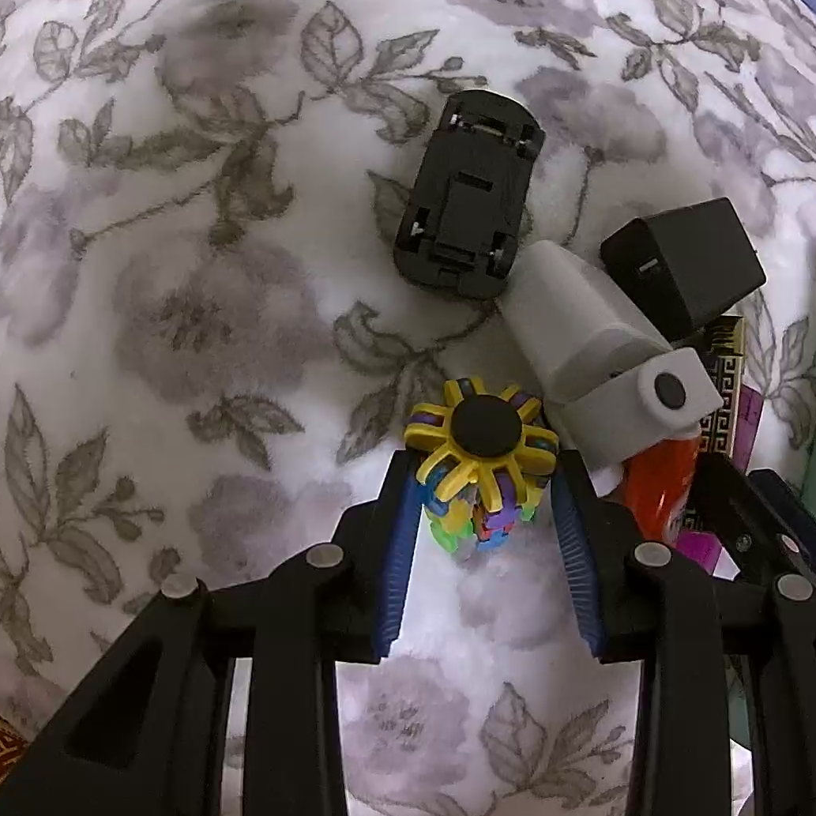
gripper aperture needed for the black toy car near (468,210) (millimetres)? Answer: 35 mm
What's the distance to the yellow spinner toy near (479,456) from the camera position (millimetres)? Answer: 109 mm
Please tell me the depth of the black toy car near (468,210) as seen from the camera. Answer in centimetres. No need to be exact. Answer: 13 cm
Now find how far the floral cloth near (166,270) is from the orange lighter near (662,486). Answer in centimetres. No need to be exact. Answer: 17 cm
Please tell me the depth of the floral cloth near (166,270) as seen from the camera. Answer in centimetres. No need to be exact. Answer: 13 cm
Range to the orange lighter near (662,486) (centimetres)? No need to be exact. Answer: 13 cm
